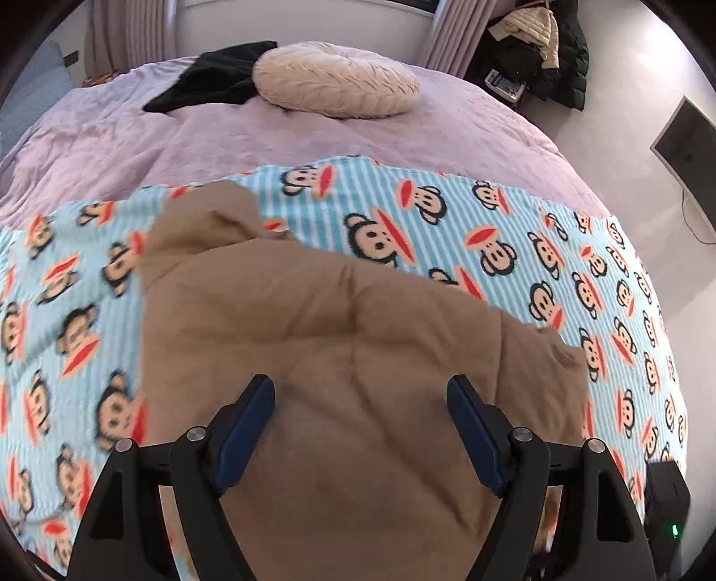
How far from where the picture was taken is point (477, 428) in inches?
3.11

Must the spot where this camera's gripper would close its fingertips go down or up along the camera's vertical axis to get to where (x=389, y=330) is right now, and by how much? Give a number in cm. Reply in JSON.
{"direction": "up", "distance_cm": 2.4}

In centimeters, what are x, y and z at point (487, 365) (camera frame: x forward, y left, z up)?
(11.5, -5.8, -2.8)

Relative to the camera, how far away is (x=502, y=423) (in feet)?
0.253

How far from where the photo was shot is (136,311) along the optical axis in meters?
0.203

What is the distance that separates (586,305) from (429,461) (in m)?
0.413

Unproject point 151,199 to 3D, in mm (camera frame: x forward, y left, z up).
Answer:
(243, 250, 127)

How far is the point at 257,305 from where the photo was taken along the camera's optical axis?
11.6 cm

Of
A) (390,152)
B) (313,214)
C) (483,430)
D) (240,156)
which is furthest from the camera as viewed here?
(390,152)

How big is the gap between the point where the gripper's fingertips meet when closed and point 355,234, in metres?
0.187

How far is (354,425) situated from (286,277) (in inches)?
2.74

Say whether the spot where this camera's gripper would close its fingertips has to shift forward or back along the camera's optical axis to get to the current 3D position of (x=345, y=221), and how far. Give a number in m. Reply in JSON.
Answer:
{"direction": "forward", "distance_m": 0.157}

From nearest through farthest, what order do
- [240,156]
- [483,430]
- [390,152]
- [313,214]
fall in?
[483,430]
[313,214]
[240,156]
[390,152]

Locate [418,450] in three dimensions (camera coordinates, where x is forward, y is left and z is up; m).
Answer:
(0.100, -0.024, -0.059)

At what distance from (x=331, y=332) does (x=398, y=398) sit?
0.134 feet

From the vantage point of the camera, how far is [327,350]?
119 mm

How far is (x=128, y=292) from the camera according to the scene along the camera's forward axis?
0.677 ft

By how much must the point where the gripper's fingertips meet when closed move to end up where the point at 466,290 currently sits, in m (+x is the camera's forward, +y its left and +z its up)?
(0.153, -0.115, 0.051)

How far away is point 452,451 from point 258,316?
4.03 inches

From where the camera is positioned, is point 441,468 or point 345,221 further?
point 345,221

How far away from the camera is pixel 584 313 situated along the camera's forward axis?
1.066ft

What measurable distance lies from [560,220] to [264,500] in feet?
1.981

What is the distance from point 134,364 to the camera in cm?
18.5

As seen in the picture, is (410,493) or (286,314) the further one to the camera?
(286,314)

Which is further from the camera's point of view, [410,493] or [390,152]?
[390,152]

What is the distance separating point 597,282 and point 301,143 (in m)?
0.557

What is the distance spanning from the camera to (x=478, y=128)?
54.8 centimetres
